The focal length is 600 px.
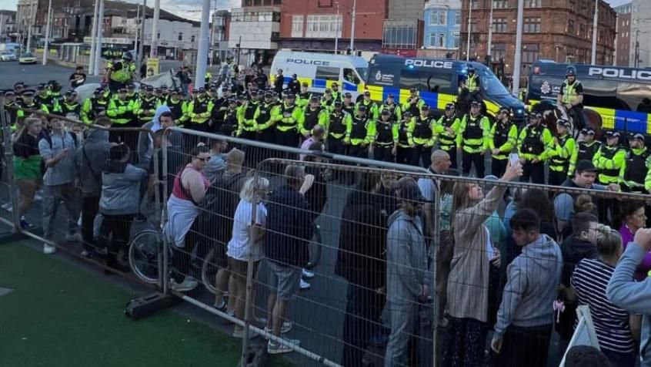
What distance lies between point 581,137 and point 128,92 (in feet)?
33.3

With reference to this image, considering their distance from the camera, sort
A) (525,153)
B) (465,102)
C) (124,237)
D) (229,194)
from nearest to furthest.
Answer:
(229,194) < (124,237) < (525,153) < (465,102)

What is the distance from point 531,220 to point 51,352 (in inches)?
161

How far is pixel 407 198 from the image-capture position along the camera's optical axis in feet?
13.2

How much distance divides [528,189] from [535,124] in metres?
9.35

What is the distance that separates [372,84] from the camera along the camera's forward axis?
25953mm

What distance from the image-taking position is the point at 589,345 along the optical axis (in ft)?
9.37

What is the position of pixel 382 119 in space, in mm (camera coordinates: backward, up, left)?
(-14664, 1579, -1390)

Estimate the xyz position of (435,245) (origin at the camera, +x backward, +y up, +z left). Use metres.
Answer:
(-3.78, -0.39, -0.70)

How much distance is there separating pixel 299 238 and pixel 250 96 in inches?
481

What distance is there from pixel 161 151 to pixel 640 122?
755 inches

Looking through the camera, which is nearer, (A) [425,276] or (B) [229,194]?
(A) [425,276]

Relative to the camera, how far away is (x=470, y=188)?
3895 mm

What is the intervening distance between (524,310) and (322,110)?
439 inches

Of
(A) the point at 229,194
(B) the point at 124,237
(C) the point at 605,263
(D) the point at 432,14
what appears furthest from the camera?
(D) the point at 432,14

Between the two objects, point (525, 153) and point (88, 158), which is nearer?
point (88, 158)

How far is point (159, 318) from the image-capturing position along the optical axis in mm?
5879

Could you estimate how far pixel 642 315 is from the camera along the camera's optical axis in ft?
11.2

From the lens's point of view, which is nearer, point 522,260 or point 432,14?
point 522,260

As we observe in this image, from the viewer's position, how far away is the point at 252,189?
502 centimetres

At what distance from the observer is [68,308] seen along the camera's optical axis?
6.02m

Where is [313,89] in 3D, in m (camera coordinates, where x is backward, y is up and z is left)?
(-30.09, 4.72, 0.60)

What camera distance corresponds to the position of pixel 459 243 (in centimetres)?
395
